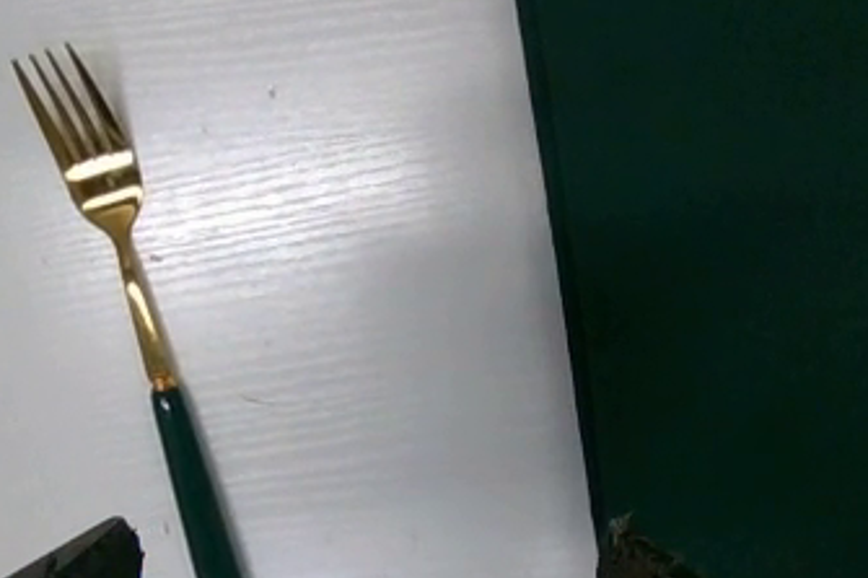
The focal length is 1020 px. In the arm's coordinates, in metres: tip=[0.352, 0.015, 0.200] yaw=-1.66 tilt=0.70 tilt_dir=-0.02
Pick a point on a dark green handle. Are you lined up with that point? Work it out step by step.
Dark green handle: at (198, 504)
Going straight down, the gripper lands at: (418, 368)
Gap right in the image ≈ -0.073 m
Gap up in the image ≈ -0.046 m
Image right, in the arm's axes = (cos(yaw), sin(yaw)) = (cos(-1.66), sin(-1.66)) = (-0.089, -0.996)
Image up, in the arm's axes = (-sin(yaw), cos(yaw)) = (0.996, -0.089)
Move = gap right · image right + gap up · image up = -0.073 · (-0.089, -0.996) + (-0.046) · (0.996, -0.089) = (-0.039, 0.077) m
New position = tip + move = (0.352, 0.015) + (-0.039, 0.077) = (0.313, 0.092) m
Distance to move = √((-0.039)² + 0.077²) = 0.086 m
Lined up (within 0.02 m)? 0.086 ≥ 0.02, so no
